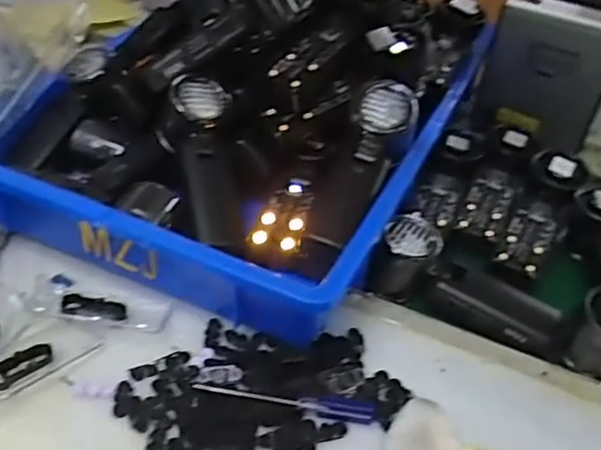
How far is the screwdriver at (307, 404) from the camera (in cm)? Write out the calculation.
Opposite edges: (192, 383), (377, 420)
Real span parallel to the image plane: about 12.9 cm
Span in the image = sqrt((377 - 192)^2 + (420 - 383)^2) = 189 px
Focal length: about 640 px
Distance from the camera = focal length * real span / span in the image = 640 * 12.9 / 189 = 43.7 cm
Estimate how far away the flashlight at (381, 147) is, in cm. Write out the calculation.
Opposite edges: (372, 79), (372, 199)
Real span parallel to the image plane: about 10.0 cm
Span in the image = 199 - 79 = 120 px
Distance from the camera = focal length * real span / span in the image = 640 * 10.0 / 120 = 53.3 cm
